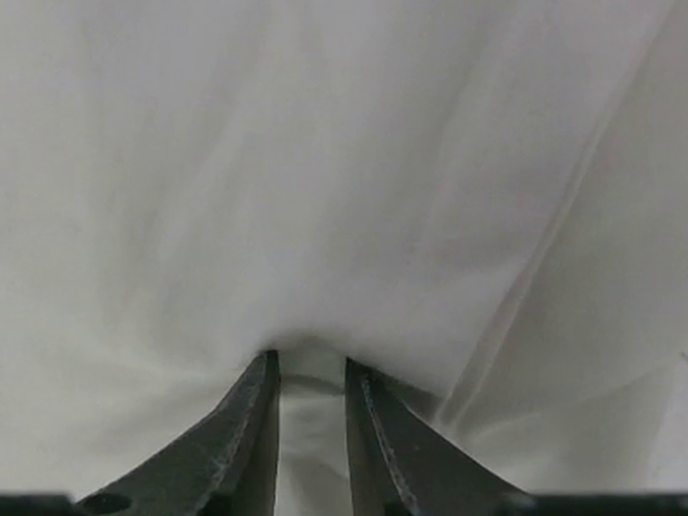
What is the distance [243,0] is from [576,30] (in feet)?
0.201

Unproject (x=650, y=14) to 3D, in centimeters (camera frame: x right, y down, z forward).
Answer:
(5.2, -4.1, 11.8)

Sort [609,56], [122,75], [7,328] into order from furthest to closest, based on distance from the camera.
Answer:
[7,328] > [122,75] > [609,56]

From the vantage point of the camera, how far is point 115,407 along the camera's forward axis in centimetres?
16.7

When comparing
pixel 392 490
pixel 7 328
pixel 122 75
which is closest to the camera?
pixel 392 490

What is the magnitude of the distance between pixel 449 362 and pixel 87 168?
9.0 cm

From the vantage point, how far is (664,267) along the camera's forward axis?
0.132m

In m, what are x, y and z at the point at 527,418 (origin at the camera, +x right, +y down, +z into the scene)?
(0.040, 0.035, 0.147)

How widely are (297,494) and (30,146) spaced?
0.104 m

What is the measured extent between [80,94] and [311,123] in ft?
0.171

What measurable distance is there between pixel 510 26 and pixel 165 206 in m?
0.079

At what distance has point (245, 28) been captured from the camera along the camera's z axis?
132 millimetres

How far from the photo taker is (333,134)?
13.3 centimetres

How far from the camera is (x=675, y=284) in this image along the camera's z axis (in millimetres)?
132

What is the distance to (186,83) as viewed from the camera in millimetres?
138

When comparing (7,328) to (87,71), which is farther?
(7,328)

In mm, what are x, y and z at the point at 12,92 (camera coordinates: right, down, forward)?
(-74, -37, 149)

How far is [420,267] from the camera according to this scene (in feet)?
0.451

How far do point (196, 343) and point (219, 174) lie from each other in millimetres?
40

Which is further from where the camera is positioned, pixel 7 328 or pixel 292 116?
pixel 7 328

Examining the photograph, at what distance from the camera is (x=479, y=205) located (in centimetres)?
13.2

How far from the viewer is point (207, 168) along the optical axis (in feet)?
0.467
